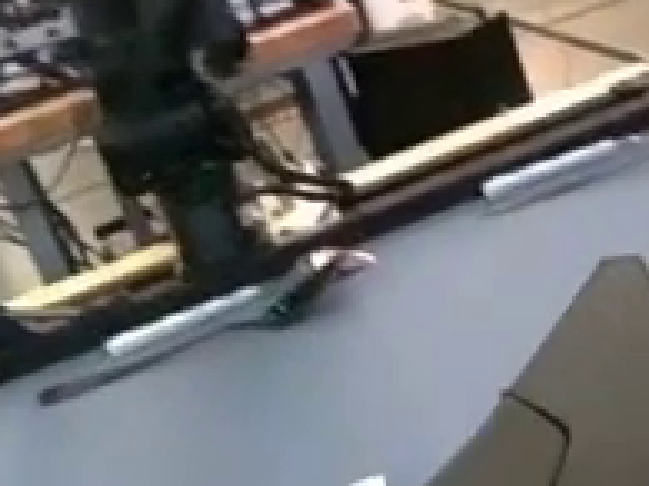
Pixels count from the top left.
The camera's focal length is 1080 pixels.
Could you estimate how far the point at <221, 11> is from the camera? Measure in centimetres. Just the number.

56.7

How far is the point at <554, 188> away from the point at <58, 297>? Measure in centimetres. Just the number.

37.0

Could you check which is nearer to the camera, the point at <614, 251> or the point at <554, 188>?

point at <614, 251>

How far away from the viewer does the point at <447, 404> sit? Measure in centimetres. Just the number.

51.9

how far is the point at <221, 11> from the point at <294, 327> in real life
Measure in centimetres. Just the number.

20.1

Answer this for the image: the point at <58, 297> closer to the camera than the point at <294, 327>? Reply YES or NO.

NO

